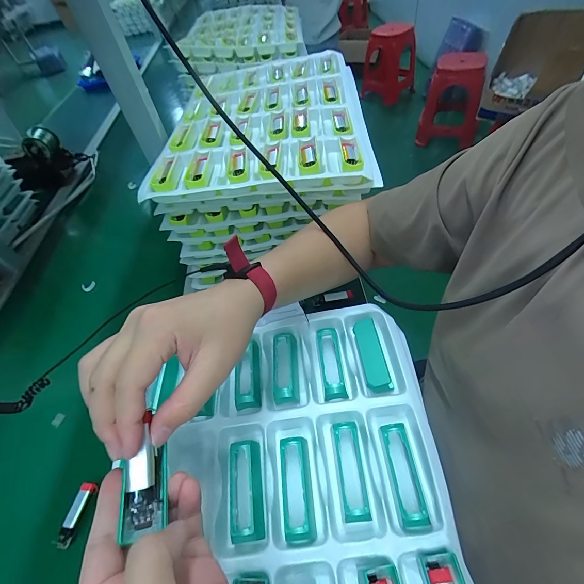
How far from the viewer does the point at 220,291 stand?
0.26 meters

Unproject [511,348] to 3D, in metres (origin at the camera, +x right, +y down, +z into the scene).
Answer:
(0.163, 0.042, 0.236)

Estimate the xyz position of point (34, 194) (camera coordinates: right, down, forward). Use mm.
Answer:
(-753, -285, 931)

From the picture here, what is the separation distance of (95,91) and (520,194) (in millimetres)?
2147

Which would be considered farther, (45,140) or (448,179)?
(45,140)

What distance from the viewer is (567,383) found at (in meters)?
0.19

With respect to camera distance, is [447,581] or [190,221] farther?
[190,221]

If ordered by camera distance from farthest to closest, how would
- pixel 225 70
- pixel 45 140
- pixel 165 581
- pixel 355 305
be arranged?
pixel 45 140
pixel 225 70
pixel 355 305
pixel 165 581

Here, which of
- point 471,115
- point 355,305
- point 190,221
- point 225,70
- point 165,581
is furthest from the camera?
point 471,115

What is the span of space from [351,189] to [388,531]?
380mm

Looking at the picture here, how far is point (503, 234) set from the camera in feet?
0.83

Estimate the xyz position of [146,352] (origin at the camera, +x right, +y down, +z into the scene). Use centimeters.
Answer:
(-9.1, 3.8, 19.9)

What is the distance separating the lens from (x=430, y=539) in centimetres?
25.5

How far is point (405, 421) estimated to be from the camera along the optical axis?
1.025 ft

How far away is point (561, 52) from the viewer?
1.18 metres

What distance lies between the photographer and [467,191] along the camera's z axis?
0.928 ft

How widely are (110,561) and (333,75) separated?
0.74 m

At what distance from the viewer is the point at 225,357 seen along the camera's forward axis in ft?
0.74

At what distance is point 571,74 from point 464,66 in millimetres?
1174

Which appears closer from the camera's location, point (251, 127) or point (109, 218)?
point (251, 127)

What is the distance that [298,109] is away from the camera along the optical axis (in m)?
0.55

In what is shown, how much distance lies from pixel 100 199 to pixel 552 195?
4.082ft

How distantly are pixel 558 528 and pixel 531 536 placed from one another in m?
0.03
